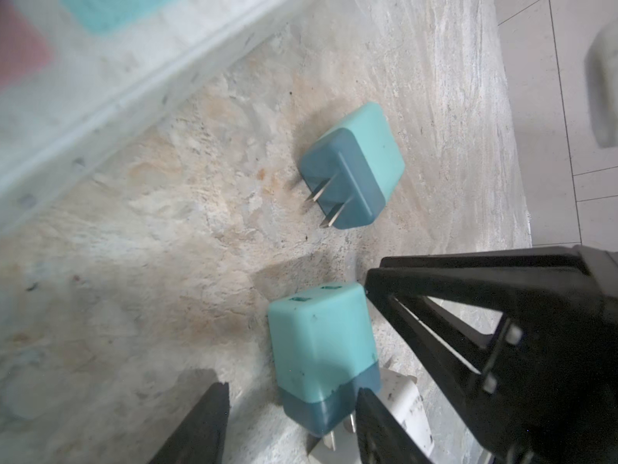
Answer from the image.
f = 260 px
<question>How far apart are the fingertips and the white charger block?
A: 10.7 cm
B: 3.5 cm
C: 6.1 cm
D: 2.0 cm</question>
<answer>C</answer>
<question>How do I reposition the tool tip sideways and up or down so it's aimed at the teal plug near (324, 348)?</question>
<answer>right: 1.1 cm; up: 1.2 cm</answer>
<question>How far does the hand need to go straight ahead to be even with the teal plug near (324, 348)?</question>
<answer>0.6 cm</answer>
